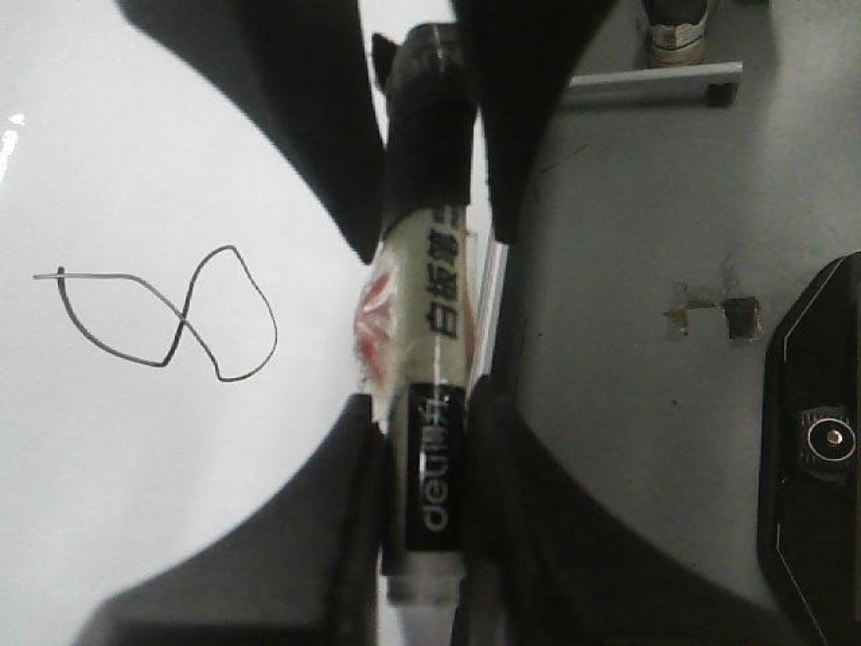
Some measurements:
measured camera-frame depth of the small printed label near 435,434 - 0.12 metres
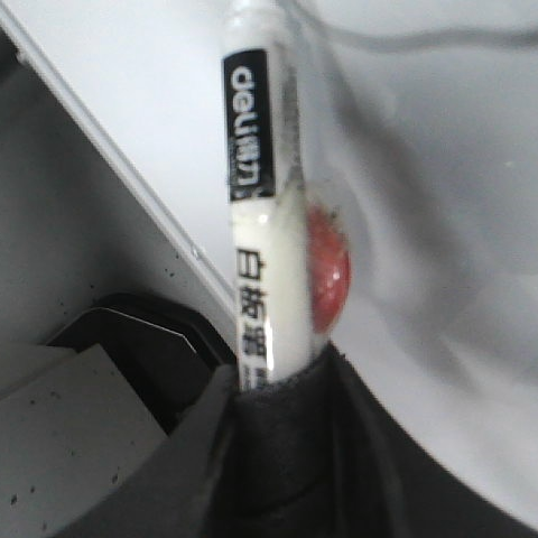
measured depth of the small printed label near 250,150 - 0.10 metres
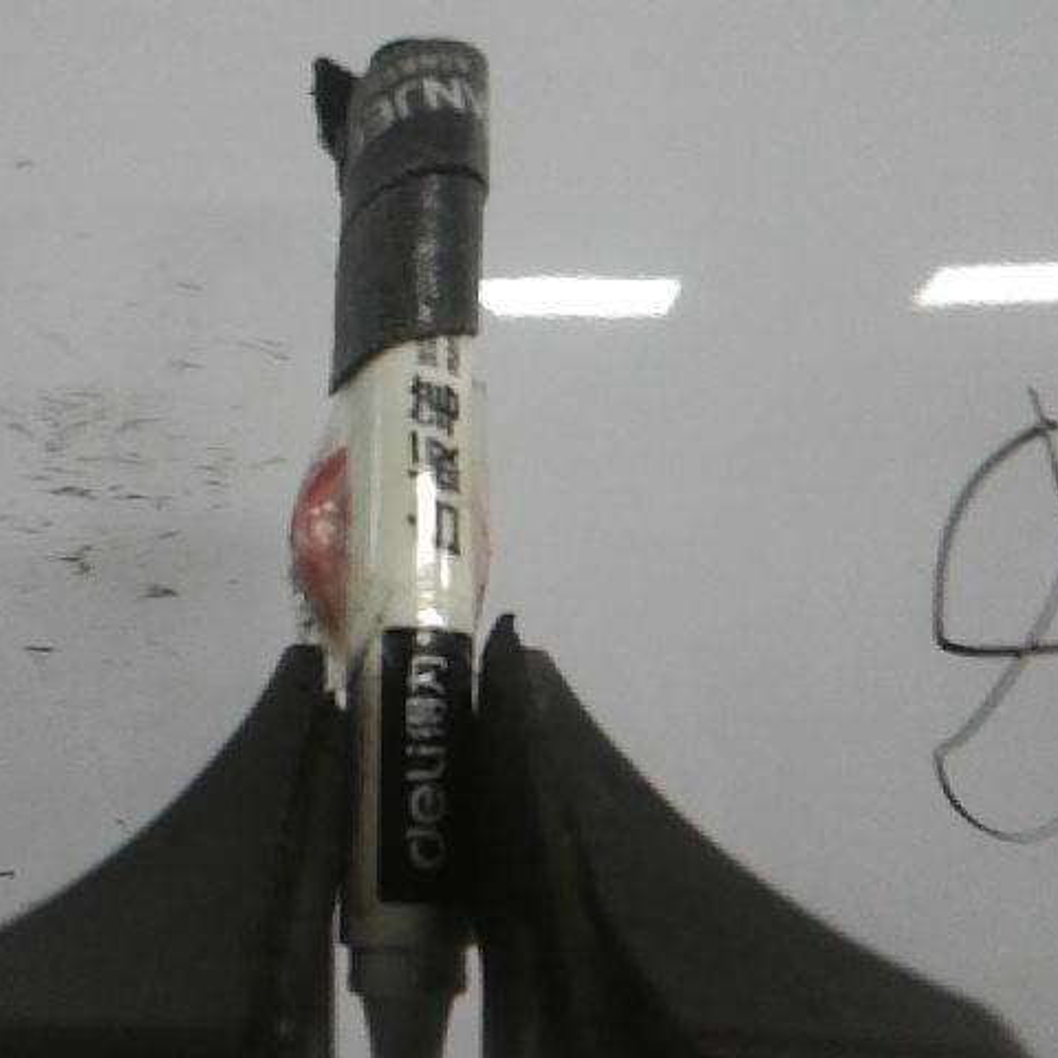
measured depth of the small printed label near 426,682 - 0.12 metres
